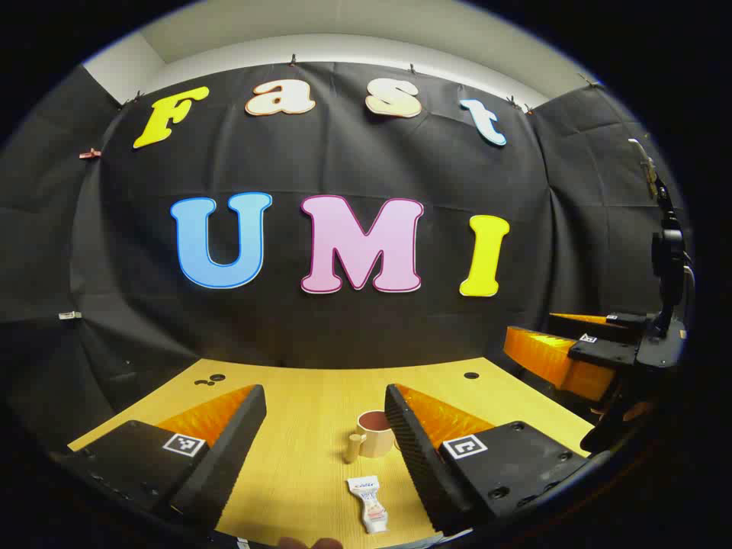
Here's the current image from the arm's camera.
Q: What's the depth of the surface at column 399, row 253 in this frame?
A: Approximately 70.8 cm.
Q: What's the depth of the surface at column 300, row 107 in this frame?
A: Approximately 58.6 cm.
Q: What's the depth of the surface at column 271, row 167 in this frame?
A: Approximately 61.1 cm.
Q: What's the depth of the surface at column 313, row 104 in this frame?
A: Approximately 59.2 cm.
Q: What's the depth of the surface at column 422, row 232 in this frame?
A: Approximately 71.8 cm.
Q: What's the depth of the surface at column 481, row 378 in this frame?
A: Approximately 66.1 cm.
